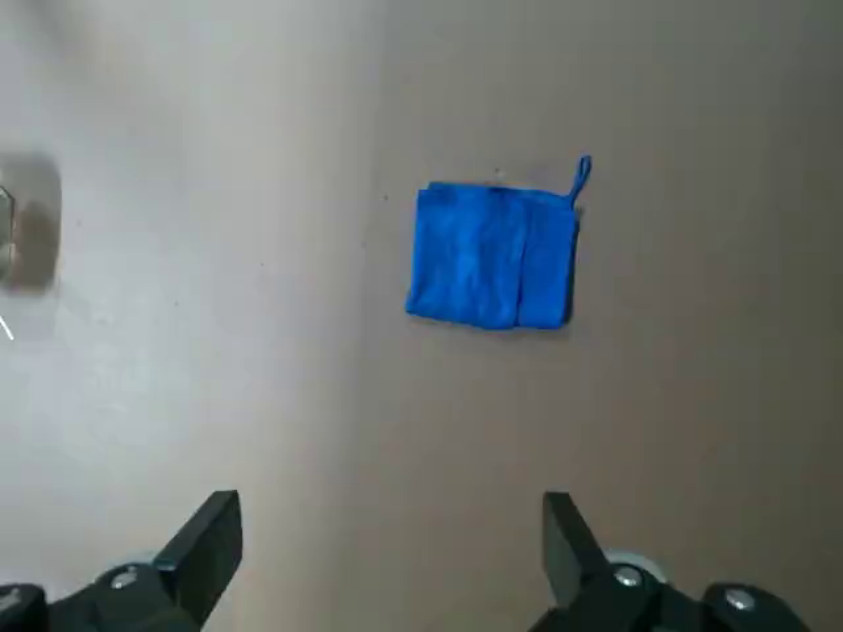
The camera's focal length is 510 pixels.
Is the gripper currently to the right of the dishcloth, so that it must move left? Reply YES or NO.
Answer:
NO
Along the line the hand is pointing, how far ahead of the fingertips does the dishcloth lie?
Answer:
40.9 centimetres
